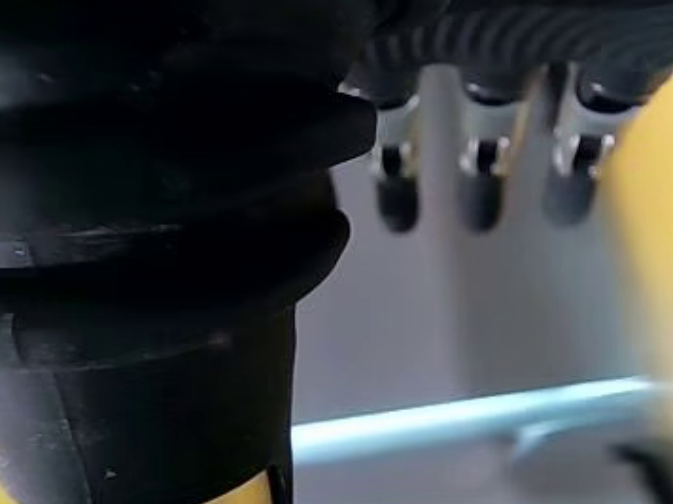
A string stretched from the point at (76, 416) to the point at (295, 50) would measure 2 inches.
Along the camera's viewing axis, the point at (337, 104) is 3 inches out.
The point at (34, 442) and the point at (322, 142) are 2 inches apart.
The depth of the point at (34, 442) is 3 inches.
